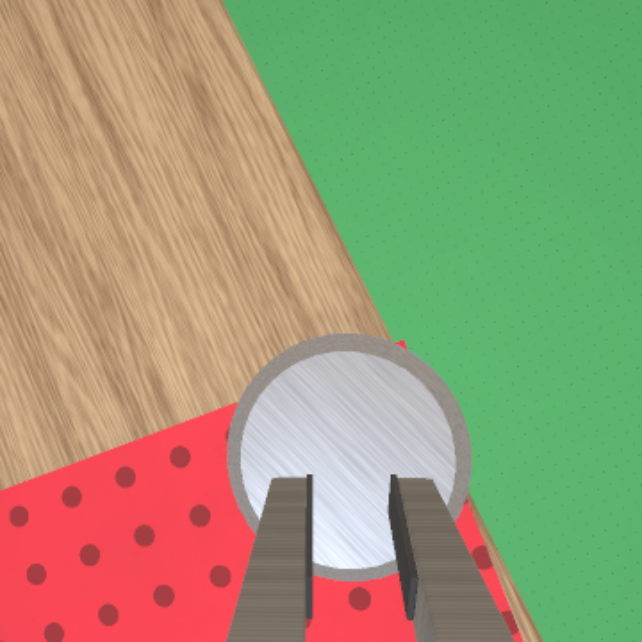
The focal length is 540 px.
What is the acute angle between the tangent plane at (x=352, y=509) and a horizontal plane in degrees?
~0 deg

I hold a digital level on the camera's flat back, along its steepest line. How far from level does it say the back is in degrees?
~6 deg

